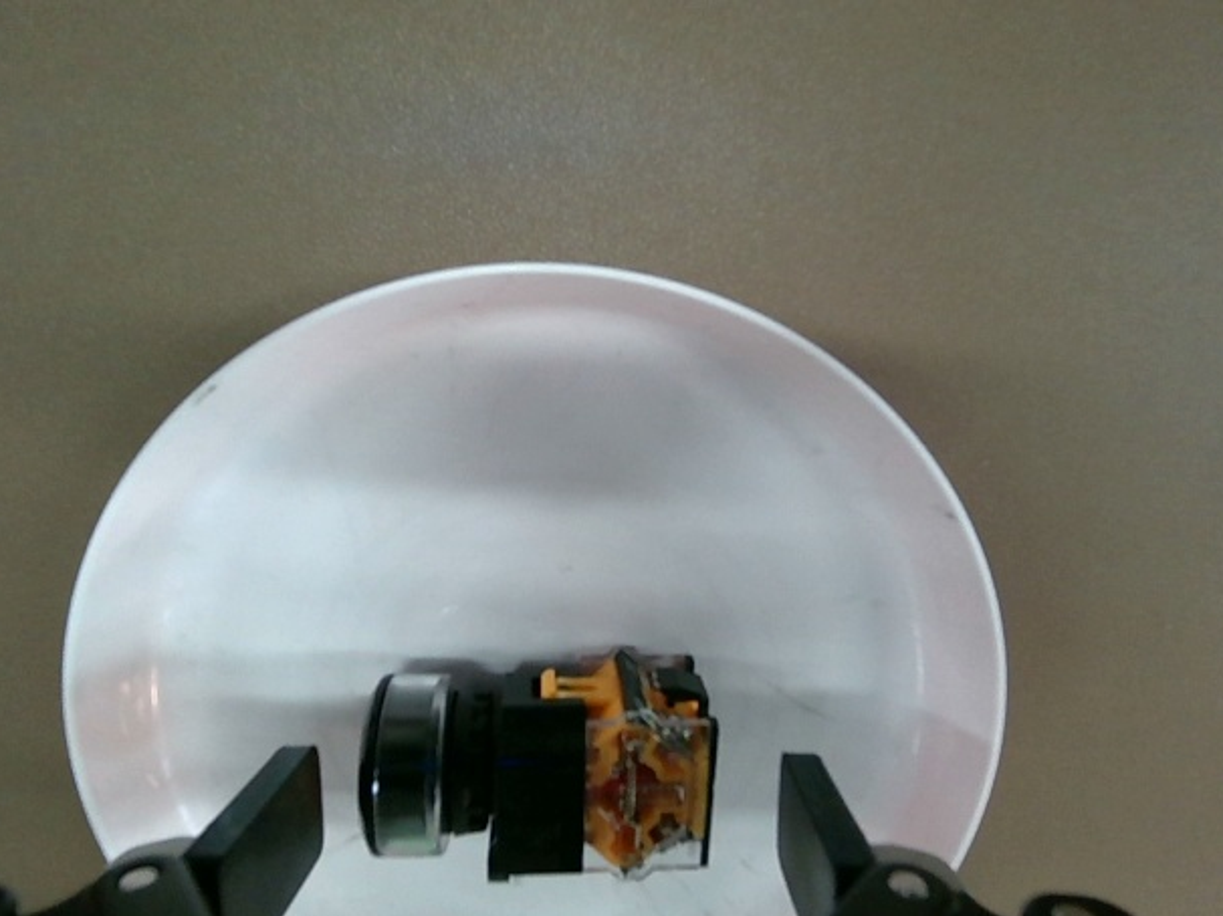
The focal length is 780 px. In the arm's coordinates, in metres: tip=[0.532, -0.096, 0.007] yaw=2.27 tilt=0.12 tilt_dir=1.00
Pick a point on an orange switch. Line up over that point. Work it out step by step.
Orange switch: at (541, 785)
Where the gripper would land: (556, 771)
Offset right in the image ≈ -0.002 m
Offset up in the image ≈ 0.008 m
Image right, in the arm's axes = (cos(yaw), sin(yaw)) = (cos(2.27), sin(2.27)) = (-0.644, 0.765)
Image up, in the arm's axes = (-sin(yaw), cos(yaw)) = (-0.765, -0.644)
Move = offset right × image right + offset up × image up = -0.002 × (-0.644, 0.765) + 0.008 × (-0.765, -0.644) = (-0.005, -0.007) m
New position = tip + move = (0.532, -0.096) + (-0.005, -0.007) = (0.527, -0.103) m
Distance to move = √((-0.005)² + (-0.007)²) = 0.009 m
Lined up already (within 0.02 m)? 0.009 < 0.02, so yes
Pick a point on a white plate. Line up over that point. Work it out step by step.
White plate: at (541, 293)
Where the gripper would land: (556, 771)
Offset right in the image ≈ -0.001 m
Offset up in the image ≈ 0.097 m
Image right, in the arm's axes = (cos(yaw), sin(yaw)) = (cos(2.27), sin(2.27)) = (-0.644, 0.765)
Image up, in the arm's axes = (-sin(yaw), cos(yaw)) = (-0.765, -0.644)
Move = offset right × image right + offset up × image up = -0.001 × (-0.644, 0.765) + 0.097 × (-0.765, -0.644) = (-0.074, -0.063) m
New position = tip + move = (0.532, -0.096) + (-0.074, -0.063) = (0.458, -0.159) m
Distance to move = √((-0.074)² + (-0.063)²) = 0.097 m
Lined up already (within 0.02 m)? 0.097 ≥ 0.02, so no
